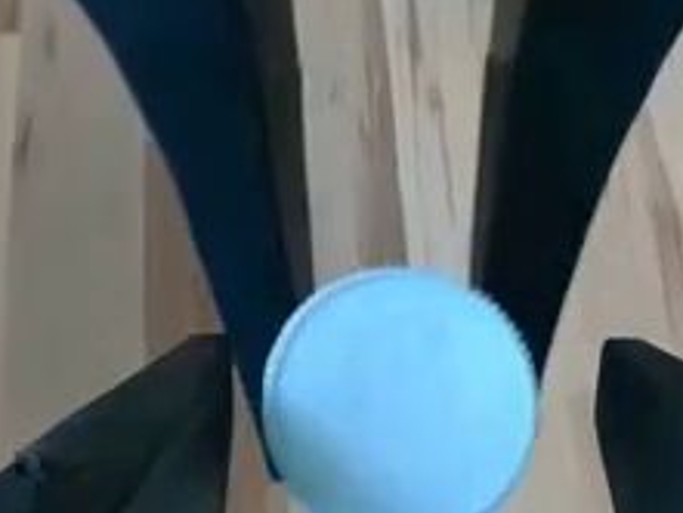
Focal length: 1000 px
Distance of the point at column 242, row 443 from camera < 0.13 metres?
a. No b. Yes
a
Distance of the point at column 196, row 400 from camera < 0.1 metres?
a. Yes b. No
a
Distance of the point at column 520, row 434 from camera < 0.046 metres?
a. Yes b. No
b
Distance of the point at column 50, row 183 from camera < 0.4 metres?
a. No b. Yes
b
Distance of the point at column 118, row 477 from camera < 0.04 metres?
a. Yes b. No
b
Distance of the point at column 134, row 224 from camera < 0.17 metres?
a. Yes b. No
b
